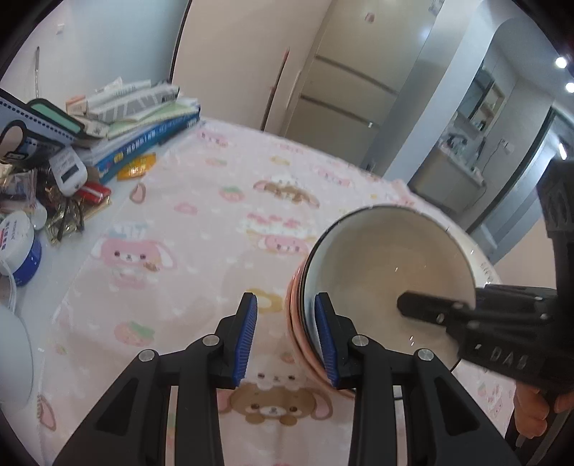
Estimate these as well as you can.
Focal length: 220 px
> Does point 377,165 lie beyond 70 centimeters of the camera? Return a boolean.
True
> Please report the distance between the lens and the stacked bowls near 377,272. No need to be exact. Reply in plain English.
The stacked bowls near 377,272 is at a depth of 6 inches.
